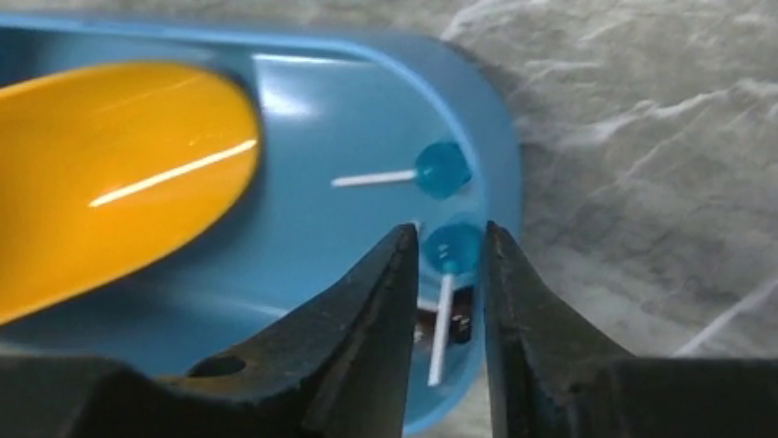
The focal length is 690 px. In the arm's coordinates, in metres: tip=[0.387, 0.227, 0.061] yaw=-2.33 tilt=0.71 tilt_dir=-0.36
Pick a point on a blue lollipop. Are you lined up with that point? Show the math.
Blue lollipop: at (454, 253)
Going straight down, the gripper lands at: (508, 186)
Gap right in the picture ≈ -0.011 m
Gap up in the picture ≈ -0.016 m
Picture right, in the arm's axes = (cos(yaw), sin(yaw)) = (cos(-2.33), sin(-2.33)) = (-0.688, -0.725)
Picture up, in the arm's axes = (-sin(yaw), cos(yaw)) = (0.725, -0.688)
Move = gap right × picture right + gap up × picture up = -0.011 × (-0.688, -0.725) + (-0.016) × (0.725, -0.688) = (-0.004, 0.019) m
Target = tip + move = (0.387, 0.227) + (-0.004, 0.019) = (0.383, 0.246) m
Distance to move = √((-0.004)² + 0.019²) = 0.019 m
Lined up (within 0.02 m)? 0.019 < 0.02, so yes
